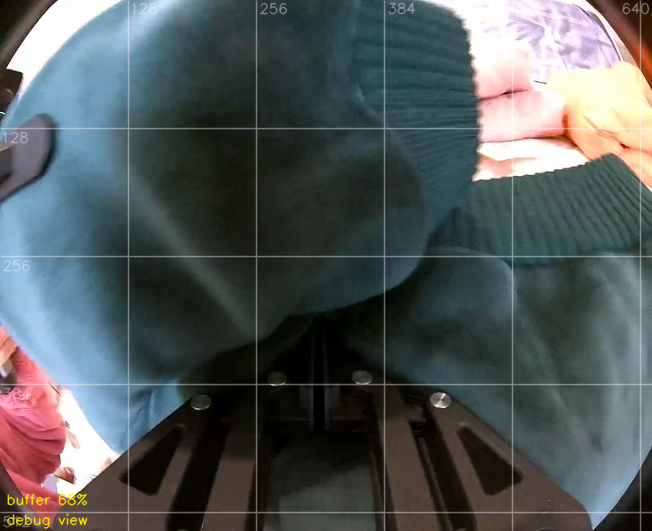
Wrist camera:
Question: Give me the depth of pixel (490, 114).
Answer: 0.211 meters

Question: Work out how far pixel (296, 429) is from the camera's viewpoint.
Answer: 0.061 meters

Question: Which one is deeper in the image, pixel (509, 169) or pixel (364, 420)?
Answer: Pixel (509, 169)

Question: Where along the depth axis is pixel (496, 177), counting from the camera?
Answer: 0.191 meters

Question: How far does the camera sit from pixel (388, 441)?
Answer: 0.049 meters

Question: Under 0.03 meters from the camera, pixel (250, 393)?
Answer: No

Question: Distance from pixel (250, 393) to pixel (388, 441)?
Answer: 0.042 meters

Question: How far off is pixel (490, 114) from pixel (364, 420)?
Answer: 0.326 meters

